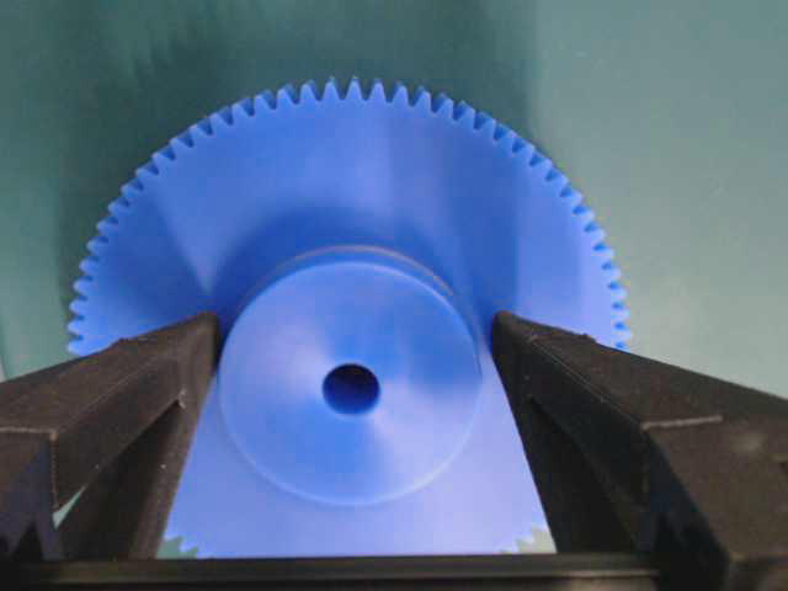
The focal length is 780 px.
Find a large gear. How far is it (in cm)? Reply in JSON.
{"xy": [371, 209], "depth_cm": 16.7}
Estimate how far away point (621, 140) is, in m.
0.175
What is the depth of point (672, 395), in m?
0.107
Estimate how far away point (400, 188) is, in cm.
16.6
